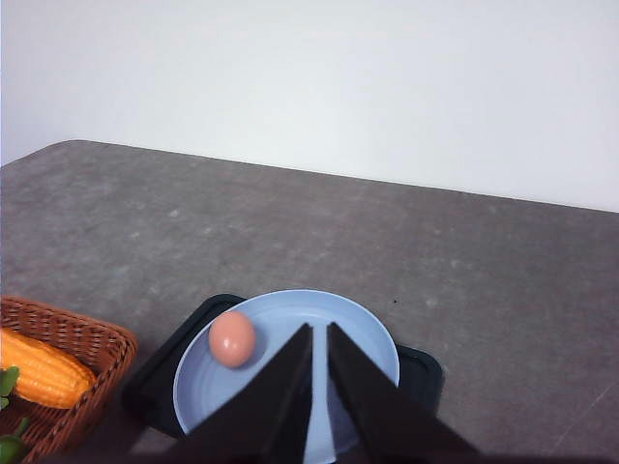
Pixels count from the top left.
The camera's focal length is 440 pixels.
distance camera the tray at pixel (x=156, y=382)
Roughly 418 mm.

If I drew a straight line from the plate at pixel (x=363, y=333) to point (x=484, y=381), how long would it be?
Roughly 120 mm.

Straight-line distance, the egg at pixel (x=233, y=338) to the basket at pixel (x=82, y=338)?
Roughly 138 mm.

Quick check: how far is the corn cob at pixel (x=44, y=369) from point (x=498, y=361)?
Roughly 413 mm.

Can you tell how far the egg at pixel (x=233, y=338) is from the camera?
Roughly 409 mm.

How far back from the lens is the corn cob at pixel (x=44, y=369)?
Roughly 368 mm.

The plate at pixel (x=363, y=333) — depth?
Roughly 436 mm.

